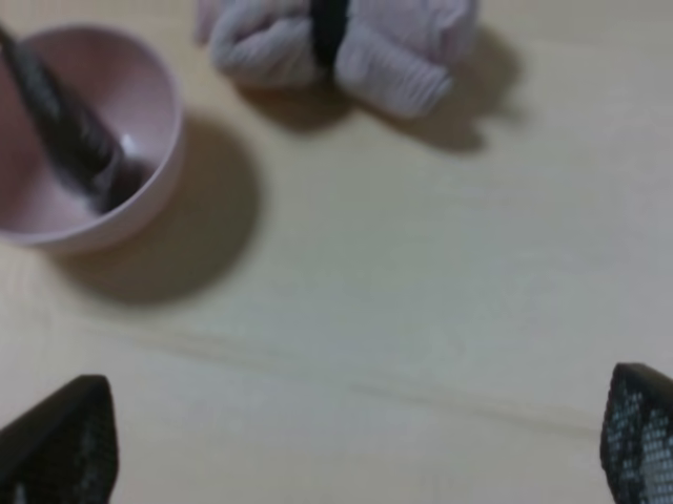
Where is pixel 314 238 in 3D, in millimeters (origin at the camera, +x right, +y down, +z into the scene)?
(-16, -9, 420)

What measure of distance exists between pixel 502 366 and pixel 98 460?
0.311m

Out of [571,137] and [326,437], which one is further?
[571,137]

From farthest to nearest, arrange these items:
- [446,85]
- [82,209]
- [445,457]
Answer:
[82,209], [446,85], [445,457]

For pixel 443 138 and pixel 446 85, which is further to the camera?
pixel 443 138

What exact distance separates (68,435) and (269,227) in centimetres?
33.6

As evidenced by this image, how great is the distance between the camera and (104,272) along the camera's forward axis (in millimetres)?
421

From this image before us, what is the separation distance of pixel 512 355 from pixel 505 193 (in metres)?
0.108

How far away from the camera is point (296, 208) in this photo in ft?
1.409

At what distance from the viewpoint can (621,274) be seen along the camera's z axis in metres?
0.397

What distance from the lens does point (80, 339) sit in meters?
0.406

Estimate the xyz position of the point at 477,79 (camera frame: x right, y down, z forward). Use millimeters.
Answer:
(99, -123, 457)

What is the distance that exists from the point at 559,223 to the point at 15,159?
36.1 centimetres

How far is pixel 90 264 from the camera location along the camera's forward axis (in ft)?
1.392

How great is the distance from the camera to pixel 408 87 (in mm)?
397

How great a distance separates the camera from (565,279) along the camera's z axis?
0.398 meters

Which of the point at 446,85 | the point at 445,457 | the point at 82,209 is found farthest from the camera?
the point at 82,209

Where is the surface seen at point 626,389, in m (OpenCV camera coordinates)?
(0.047, 0.022, 0.106)

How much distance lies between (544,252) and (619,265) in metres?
0.045

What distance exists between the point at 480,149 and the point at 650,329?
0.508ft

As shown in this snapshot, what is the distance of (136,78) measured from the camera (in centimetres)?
43.0

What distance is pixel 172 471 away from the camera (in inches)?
14.62

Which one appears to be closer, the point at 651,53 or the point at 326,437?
the point at 326,437
